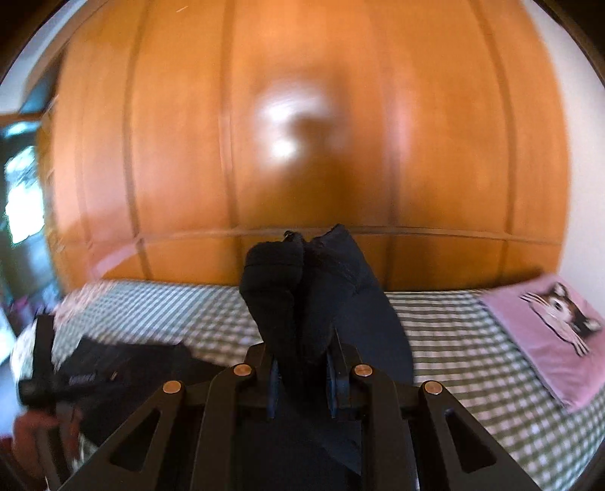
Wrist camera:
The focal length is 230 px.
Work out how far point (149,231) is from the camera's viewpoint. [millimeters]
619 mm
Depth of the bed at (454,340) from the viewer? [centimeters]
36.0 cm
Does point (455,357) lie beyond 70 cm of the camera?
no
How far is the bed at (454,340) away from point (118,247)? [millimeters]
1032 mm
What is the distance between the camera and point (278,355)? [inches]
3.2 in
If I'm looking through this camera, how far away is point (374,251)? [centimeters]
55.0 cm
